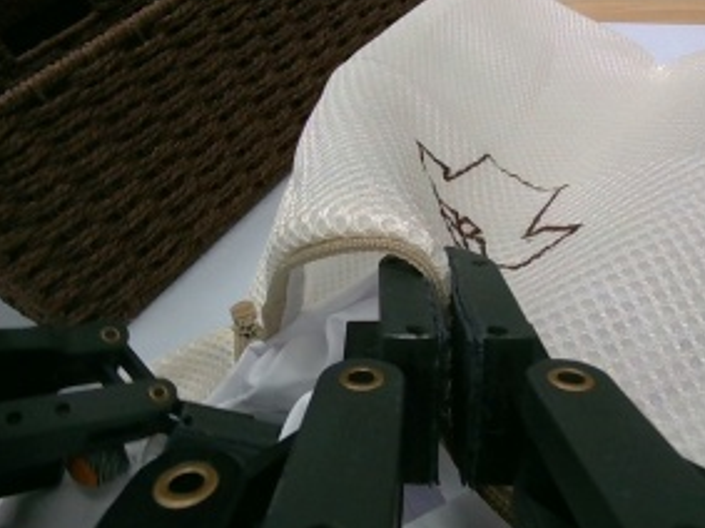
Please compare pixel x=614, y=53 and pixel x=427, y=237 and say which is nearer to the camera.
pixel x=427, y=237
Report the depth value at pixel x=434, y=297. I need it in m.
approximately 0.096 metres
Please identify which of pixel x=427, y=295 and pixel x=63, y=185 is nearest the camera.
pixel x=427, y=295
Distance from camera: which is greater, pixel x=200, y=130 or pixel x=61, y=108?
pixel x=200, y=130
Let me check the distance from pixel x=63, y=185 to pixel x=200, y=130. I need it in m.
approximately 0.073 metres
